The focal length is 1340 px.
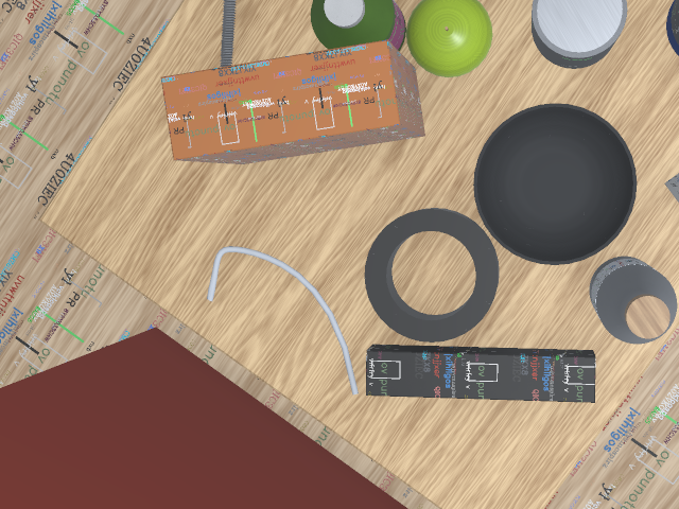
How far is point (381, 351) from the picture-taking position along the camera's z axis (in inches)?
44.95

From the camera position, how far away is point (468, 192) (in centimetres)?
117.1

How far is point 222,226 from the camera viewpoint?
1203 millimetres

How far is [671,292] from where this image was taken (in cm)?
100.7

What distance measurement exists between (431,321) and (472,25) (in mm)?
250

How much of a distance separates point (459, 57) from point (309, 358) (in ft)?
0.987

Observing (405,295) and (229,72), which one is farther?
(405,295)

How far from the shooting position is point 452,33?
109.8 centimetres

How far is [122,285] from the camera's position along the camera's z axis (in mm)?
2180

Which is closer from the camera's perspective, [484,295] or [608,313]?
[608,313]

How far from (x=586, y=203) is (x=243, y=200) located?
11.92 inches

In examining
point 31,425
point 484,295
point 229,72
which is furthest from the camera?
point 31,425

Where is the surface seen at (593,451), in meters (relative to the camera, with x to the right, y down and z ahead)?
(0.398, 0.308, 2.089)

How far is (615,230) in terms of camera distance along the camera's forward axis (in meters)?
1.117

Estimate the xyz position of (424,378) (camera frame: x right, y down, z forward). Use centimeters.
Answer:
(7.3, 10.5, 113.7)

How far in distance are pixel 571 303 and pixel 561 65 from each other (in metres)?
0.207

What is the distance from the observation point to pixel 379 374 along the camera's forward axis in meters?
1.143
